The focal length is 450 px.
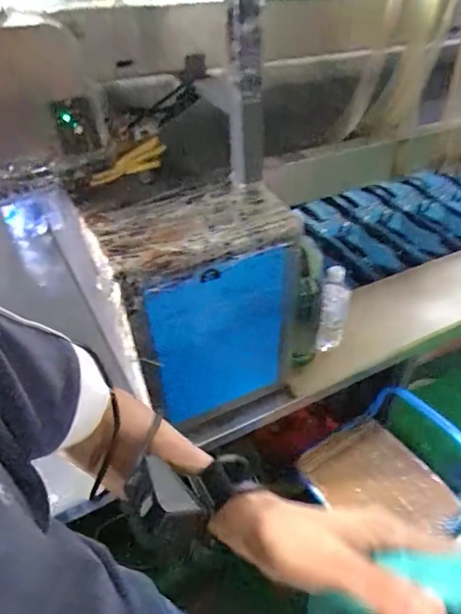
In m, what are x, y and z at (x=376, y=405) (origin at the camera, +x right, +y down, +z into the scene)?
(0.388, 0.262, 1.141)

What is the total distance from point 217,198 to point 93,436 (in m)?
0.517

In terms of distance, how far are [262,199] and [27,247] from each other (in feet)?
3.198

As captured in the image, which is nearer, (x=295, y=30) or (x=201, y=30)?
(x=201, y=30)

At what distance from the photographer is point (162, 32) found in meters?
0.865

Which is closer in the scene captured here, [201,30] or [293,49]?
[201,30]

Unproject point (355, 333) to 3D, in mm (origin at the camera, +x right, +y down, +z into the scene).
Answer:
(364, 78, 1279)

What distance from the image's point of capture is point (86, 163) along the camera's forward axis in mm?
807

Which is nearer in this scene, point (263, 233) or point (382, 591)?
point (382, 591)

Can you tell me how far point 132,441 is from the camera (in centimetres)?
35.3

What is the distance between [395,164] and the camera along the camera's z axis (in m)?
1.065

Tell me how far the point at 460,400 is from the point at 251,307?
137.8 centimetres

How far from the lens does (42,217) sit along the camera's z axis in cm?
144.7

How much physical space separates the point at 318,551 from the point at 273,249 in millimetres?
552

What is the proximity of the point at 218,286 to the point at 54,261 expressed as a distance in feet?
2.917

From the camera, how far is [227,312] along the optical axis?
80.3cm

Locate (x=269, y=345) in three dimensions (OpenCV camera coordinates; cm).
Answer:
(8.2, 8.1, 90.7)

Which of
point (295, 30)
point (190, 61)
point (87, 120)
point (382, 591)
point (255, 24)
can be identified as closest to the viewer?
point (382, 591)

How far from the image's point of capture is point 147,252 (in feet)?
2.220

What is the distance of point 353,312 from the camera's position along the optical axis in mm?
1242

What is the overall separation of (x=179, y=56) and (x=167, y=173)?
0.196 meters

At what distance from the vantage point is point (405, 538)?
243mm

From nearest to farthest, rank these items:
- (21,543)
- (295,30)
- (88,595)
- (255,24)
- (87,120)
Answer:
(21,543) < (88,595) < (255,24) < (87,120) < (295,30)
